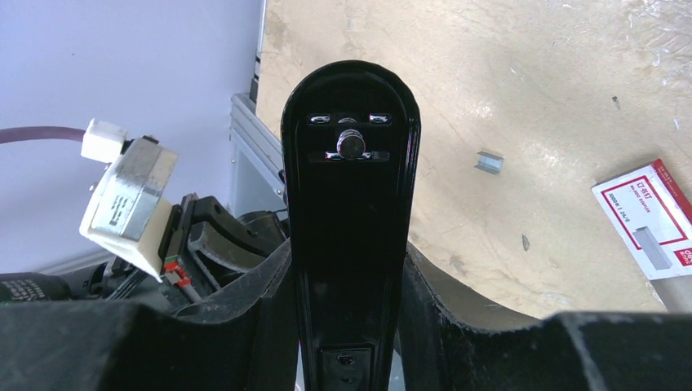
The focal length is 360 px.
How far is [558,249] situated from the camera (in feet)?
0.905

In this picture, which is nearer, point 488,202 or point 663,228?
point 663,228

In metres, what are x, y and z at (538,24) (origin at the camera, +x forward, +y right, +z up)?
(0.241, 0.128, 0.121)

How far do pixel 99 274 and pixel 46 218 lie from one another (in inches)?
16.78

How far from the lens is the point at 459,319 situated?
66mm

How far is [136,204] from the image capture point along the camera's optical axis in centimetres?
17.4

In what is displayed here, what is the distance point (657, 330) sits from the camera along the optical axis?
3.2cm

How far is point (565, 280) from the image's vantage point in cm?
27.8

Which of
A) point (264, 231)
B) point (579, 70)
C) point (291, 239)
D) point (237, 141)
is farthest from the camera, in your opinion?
point (237, 141)

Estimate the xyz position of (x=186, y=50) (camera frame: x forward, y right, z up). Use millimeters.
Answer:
(510, -241, 218)

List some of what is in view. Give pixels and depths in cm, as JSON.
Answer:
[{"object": "stapler", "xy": [351, 163], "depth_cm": 9.3}]

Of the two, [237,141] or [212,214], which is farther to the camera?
[237,141]

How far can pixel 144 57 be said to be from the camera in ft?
1.583

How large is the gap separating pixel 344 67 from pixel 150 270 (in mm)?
176

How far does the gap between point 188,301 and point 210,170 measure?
0.515m

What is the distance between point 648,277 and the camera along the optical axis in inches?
8.78

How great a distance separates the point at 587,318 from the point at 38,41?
56.5 cm

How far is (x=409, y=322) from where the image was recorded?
0.101m
